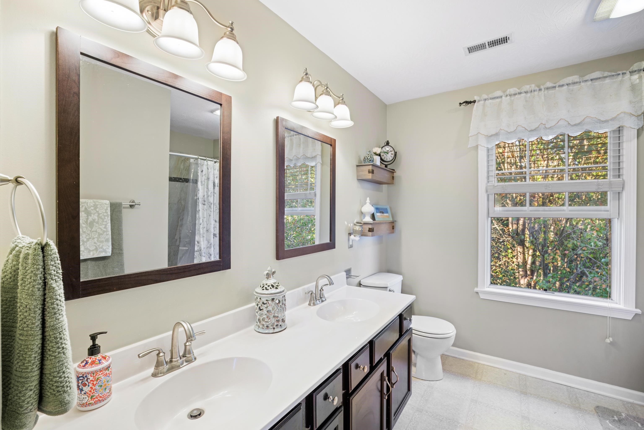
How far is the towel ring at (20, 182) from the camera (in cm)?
57.9
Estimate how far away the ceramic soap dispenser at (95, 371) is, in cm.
88.9
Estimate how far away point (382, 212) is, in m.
2.865
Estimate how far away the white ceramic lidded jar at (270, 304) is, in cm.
142.4
